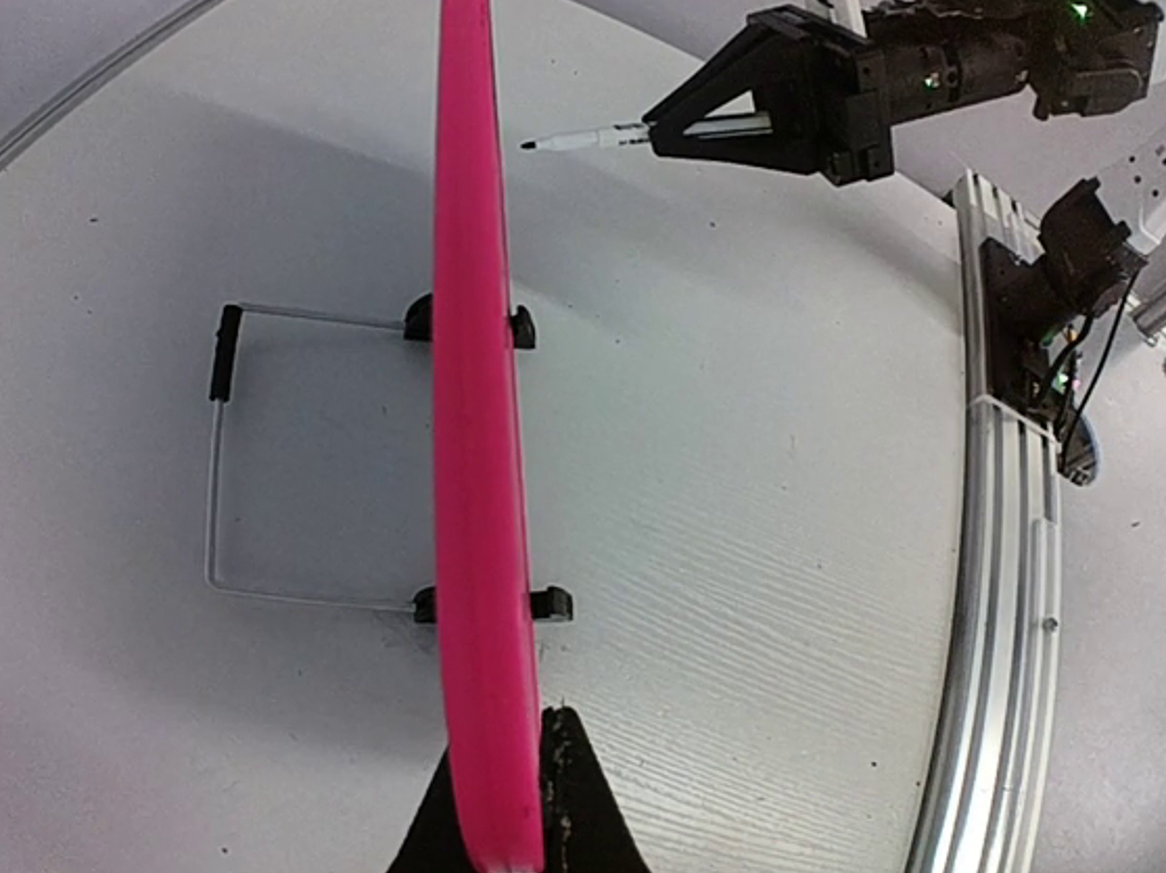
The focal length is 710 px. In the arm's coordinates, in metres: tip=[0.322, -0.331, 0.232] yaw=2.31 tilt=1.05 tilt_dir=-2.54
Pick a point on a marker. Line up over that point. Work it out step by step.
Marker: pixel (623, 134)
Spot straight below the gripper: (409, 769)
Gap right in the picture ≈ 0.066 m
Gap up in the picture ≈ 0.256 m
Picture right, in the arm's axes = (cos(yaw), sin(yaw)) = (cos(2.31), sin(2.31)) = (-0.674, 0.739)
Picture up, in the arm's axes = (-sin(yaw), cos(yaw)) = (-0.739, -0.674)
Move = gap right × picture right + gap up × picture up = 0.066 × (-0.674, 0.739) + 0.256 × (-0.739, -0.674) = (-0.234, -0.124) m
Goal = tip + move = (0.322, -0.331) + (-0.234, -0.124) = (0.088, -0.455) m
Distance to move = √((-0.234)² + (-0.124)²) = 0.265 m
Lined up before moving (within 0.02 m)? 0.265 ≥ 0.02, so no
